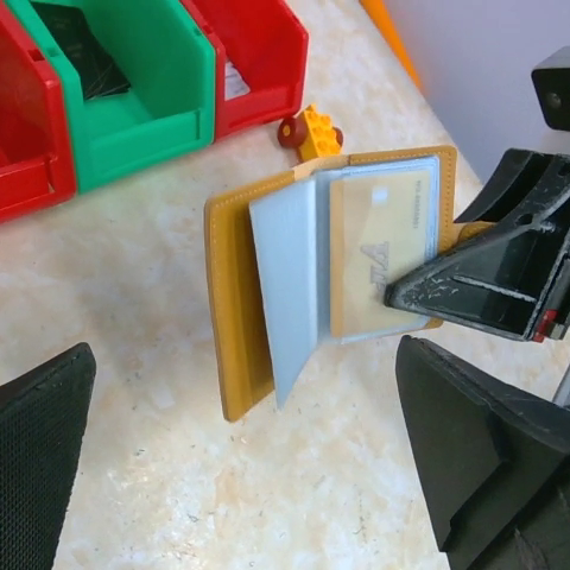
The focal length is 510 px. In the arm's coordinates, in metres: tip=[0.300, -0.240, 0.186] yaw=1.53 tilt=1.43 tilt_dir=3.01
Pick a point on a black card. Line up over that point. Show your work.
Black card: pixel (102, 77)
Spot straight below the gripper: (85, 460)
Gap right in the image ≈ -0.038 m (as if seen from straight overhead; perspective puts the point's pixel right of the landing spot)
Gap up in the image ≈ 0.268 m
Image right, in the arm's axes = (cos(yaw), sin(yaw)) = (cos(1.53), sin(1.53)) = (0.041, 0.999)
Image up, in the arm's axes = (-sin(yaw), cos(yaw)) = (-0.999, 0.041)
Move = gap right × image right + gap up × image up = -0.038 × (0.041, 0.999) + 0.268 × (-0.999, 0.041) = (-0.269, -0.027) m
Target = tip + move = (0.300, -0.240) + (-0.269, -0.027) = (0.031, -0.267) m
Distance to move = √((-0.269)² + (-0.027)²) = 0.270 m
Lined up to begin with (within 0.02 m)? 0.270 ≥ 0.02, so no
